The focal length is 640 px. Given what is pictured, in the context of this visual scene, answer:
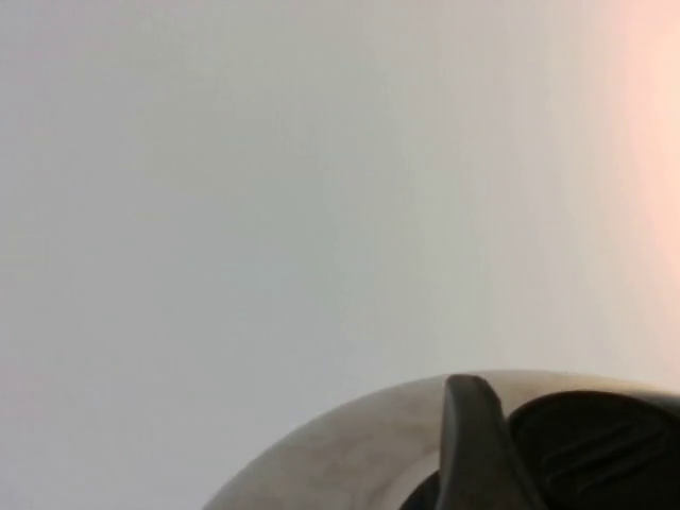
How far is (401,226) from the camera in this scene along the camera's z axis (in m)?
0.376

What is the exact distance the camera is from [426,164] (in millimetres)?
375

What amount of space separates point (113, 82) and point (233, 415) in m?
0.192

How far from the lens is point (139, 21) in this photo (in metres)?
0.326

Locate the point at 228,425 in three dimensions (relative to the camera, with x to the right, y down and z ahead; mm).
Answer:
(-61, 93, 368)

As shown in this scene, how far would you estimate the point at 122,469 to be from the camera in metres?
0.346

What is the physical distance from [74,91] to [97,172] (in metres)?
0.041

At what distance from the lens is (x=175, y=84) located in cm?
33.3

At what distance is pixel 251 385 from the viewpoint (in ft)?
1.212

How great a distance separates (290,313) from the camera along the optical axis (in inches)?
14.44

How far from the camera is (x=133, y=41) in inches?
12.84

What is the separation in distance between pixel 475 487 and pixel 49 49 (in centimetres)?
31.6

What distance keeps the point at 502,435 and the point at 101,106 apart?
294mm

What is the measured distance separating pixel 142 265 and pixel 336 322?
11.3 centimetres

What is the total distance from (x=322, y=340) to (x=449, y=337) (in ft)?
0.265

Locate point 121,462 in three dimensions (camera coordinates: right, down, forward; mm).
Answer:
(-115, 107, 346)

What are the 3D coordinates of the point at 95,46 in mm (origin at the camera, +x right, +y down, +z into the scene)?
(-120, -108, 322)

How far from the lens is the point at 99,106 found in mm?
326
